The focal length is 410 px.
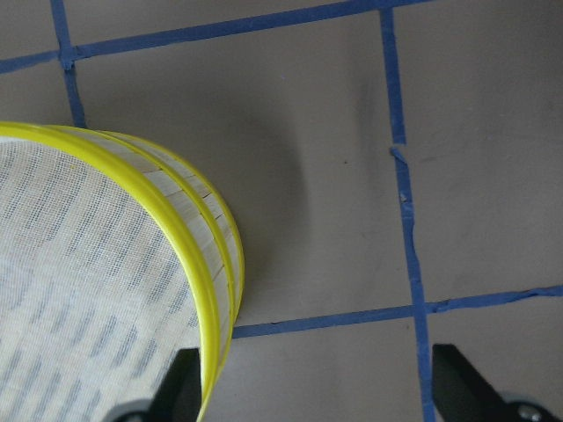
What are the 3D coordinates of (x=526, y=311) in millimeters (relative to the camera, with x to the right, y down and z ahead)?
(194, 84, 328)

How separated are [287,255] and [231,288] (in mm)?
77

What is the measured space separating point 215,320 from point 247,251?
116 millimetres

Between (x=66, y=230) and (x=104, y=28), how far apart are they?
0.160m

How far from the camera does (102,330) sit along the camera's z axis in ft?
0.811

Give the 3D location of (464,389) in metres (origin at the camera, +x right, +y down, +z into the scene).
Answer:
(0.050, 0.051, 0.115)

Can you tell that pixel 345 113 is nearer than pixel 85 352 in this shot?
No

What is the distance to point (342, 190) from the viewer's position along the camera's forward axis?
1.038 feet

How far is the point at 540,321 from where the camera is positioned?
0.329 m

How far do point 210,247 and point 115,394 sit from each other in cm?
11.3

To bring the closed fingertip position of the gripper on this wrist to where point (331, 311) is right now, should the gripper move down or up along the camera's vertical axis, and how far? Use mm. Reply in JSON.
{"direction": "down", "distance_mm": 24}

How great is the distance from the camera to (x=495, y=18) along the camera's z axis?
294 millimetres

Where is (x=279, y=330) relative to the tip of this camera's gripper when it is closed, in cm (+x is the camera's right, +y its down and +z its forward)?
(-1.7, 4.1, 17.6)

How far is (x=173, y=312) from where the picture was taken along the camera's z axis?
0.797ft

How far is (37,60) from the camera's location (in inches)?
12.03

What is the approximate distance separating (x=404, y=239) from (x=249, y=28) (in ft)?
0.653

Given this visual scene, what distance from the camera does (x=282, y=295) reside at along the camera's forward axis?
1.086ft

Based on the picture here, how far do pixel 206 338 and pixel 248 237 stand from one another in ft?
0.406

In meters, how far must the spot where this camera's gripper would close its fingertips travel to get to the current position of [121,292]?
0.137

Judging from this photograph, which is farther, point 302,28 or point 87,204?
point 302,28

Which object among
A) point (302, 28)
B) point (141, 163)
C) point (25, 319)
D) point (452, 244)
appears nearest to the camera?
point (141, 163)

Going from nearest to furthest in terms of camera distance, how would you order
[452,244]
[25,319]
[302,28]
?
[25,319]
[302,28]
[452,244]

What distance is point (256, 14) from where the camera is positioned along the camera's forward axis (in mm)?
297

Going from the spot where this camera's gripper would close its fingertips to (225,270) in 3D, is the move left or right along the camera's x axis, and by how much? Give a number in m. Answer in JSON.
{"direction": "left", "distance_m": 0.049}

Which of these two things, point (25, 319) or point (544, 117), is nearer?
point (25, 319)

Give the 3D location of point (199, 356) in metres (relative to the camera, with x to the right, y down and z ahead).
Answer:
(-0.030, 0.051, 0.139)

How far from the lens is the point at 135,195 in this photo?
7.84 inches
